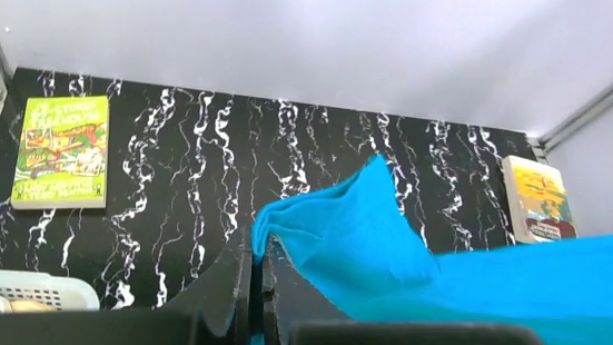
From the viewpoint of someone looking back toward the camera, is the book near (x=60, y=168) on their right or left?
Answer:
Right.
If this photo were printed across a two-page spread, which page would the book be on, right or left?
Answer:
Left.
